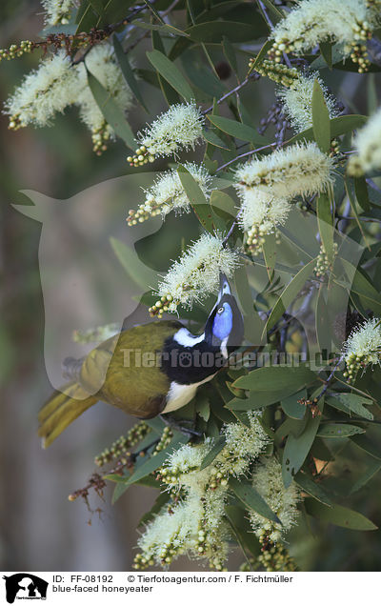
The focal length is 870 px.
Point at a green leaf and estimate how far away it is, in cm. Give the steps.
Position in the image: (299, 448)
Edge pixels: (283, 482), (322, 398)
Size in pixels = √((322 - 283)² + (482 - 398)²) = 93 px
True size ≈ 9.5 cm
Depth = focal length × true size / size in pixels = 870 × 9.5 / 93 = 88.9 cm
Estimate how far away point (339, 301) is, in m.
0.89
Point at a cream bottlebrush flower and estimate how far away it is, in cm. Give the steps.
Position in the image: (110, 84)
Edge pixels: (98, 151), (105, 42)
Size in pixels = √((105 - 98)² + (151 - 42)²) = 109 px
True size ≈ 13.1 cm
Depth = focal length × true size / size in pixels = 870 × 13.1 / 109 = 104.6 cm
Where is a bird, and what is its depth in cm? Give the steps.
Position in the image: (147, 367)
Edge pixels: (38, 418), (242, 321)
Size in pixels = √((242 - 38)² + (418 - 321)²) = 226 px
True size ≈ 25.7 cm
Depth = focal length × true size / size in pixels = 870 × 25.7 / 226 = 98.9 cm
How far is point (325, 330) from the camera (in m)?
0.90
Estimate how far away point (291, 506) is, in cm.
92.9
